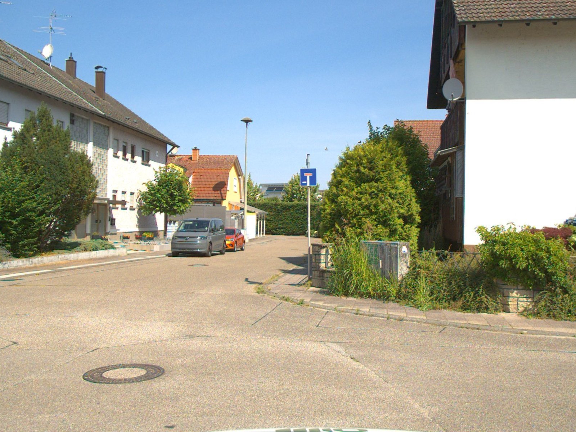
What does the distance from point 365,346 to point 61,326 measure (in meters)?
4.38

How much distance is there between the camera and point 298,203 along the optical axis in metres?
75.7

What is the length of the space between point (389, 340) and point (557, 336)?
260cm

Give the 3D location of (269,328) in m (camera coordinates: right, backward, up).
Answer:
(-0.26, -8.46, -1.56)

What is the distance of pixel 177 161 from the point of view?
6272 cm

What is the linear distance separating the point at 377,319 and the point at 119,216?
27.0 metres

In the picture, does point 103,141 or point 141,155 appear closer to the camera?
point 103,141

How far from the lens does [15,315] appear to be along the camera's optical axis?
9418 mm

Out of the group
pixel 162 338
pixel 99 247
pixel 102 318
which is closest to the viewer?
pixel 162 338

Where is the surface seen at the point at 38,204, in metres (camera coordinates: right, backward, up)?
(-8.70, -20.30, 0.39)

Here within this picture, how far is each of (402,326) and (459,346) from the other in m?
1.48

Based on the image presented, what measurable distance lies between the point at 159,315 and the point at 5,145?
1492 cm

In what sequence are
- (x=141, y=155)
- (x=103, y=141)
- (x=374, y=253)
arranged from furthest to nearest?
(x=141, y=155)
(x=103, y=141)
(x=374, y=253)

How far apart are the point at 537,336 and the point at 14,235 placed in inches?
674

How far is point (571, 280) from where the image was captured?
9484 millimetres

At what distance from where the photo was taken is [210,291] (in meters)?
13.5

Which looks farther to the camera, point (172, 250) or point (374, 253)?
point (172, 250)

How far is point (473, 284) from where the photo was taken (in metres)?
10.3

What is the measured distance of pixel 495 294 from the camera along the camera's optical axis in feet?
32.8

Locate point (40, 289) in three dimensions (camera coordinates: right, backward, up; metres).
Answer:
(-5.61, -13.24, -1.59)

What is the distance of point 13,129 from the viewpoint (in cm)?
2321

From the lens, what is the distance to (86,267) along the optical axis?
20.6 meters

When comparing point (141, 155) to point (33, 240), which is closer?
point (33, 240)
